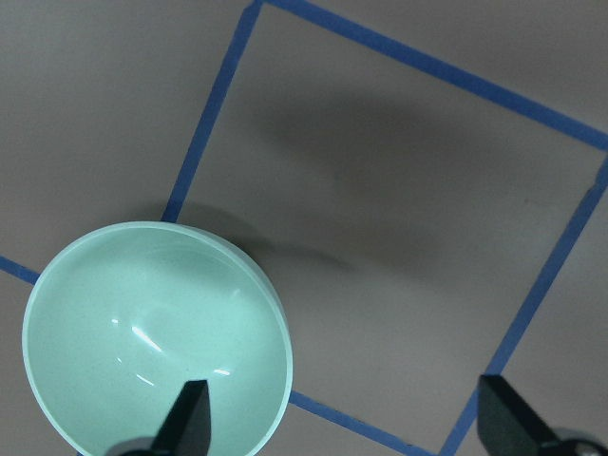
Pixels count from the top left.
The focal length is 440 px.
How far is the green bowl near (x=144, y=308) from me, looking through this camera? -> 11.3 in from the camera.
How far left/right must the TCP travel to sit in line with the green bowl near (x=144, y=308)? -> Probably 4.7 in to the left.
